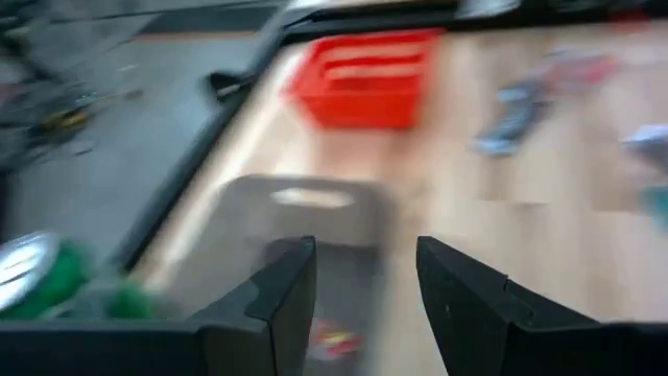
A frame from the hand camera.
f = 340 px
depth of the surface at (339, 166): 36.2cm
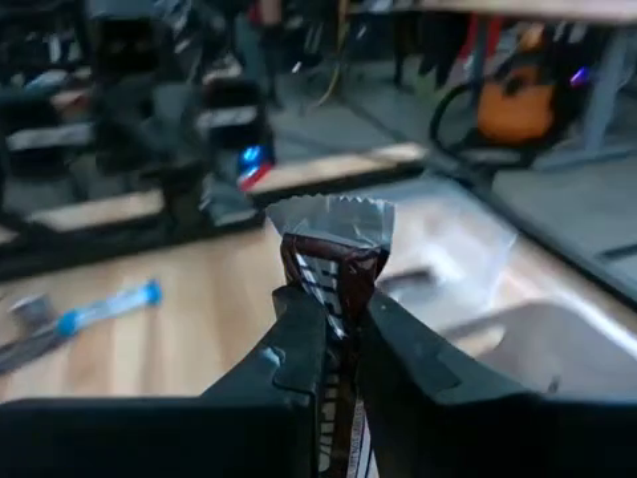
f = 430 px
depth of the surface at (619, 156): 269.7cm
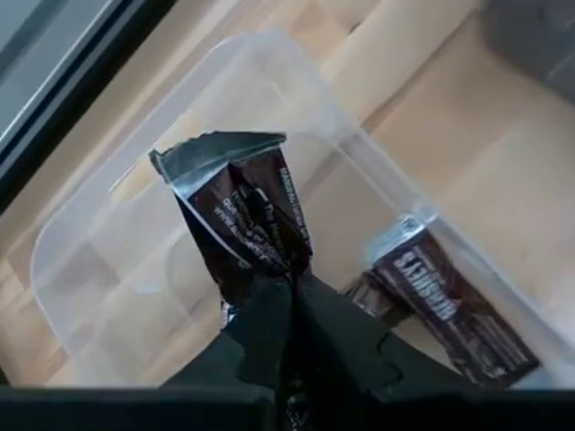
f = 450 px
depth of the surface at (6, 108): 135.9cm
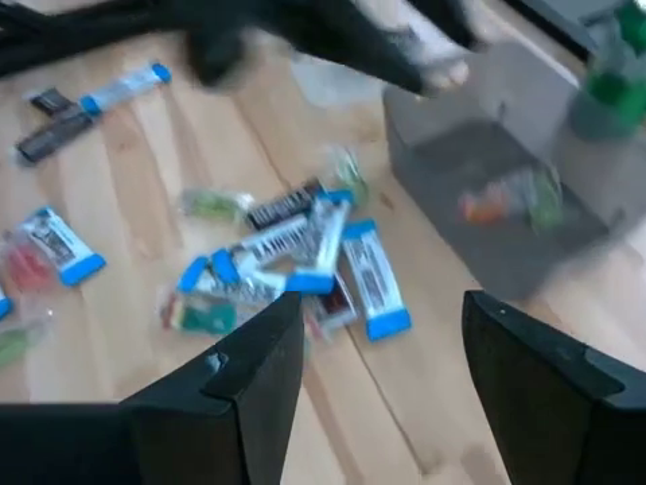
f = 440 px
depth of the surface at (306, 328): 31.3cm
